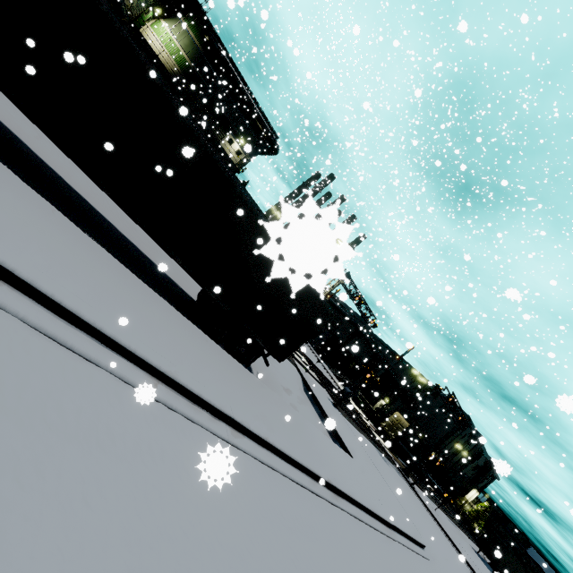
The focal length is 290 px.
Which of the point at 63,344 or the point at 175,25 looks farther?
the point at 175,25

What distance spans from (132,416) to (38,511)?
64.6 inches

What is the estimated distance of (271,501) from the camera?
18.1 feet

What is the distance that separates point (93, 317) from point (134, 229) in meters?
8.07

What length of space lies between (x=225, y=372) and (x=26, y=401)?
4.74 meters

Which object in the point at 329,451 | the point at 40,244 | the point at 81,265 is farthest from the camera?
the point at 329,451

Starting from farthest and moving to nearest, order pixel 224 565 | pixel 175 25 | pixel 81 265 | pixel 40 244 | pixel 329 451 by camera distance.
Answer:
pixel 175 25 → pixel 329 451 → pixel 81 265 → pixel 40 244 → pixel 224 565

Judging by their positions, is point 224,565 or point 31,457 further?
point 224,565

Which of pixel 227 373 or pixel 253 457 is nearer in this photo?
pixel 253 457

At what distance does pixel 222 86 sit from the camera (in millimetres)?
33094

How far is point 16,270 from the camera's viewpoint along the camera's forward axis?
12.1 feet

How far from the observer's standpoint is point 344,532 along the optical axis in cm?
740

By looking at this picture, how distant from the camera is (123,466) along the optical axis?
11.0ft

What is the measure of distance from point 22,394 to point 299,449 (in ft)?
22.7

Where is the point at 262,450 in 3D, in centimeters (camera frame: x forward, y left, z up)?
(653, 54, -375)

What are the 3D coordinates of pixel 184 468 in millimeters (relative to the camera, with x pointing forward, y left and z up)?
(4180, 1482, -2658)

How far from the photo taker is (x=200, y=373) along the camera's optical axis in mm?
6141

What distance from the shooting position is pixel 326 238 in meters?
0.57

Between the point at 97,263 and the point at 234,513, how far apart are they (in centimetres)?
512

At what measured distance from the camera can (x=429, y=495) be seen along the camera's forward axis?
39031mm

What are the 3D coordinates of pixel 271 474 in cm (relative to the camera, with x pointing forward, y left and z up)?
(626, 32, -412)

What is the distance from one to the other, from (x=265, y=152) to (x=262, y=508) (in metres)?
42.5

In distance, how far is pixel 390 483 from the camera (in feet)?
64.8
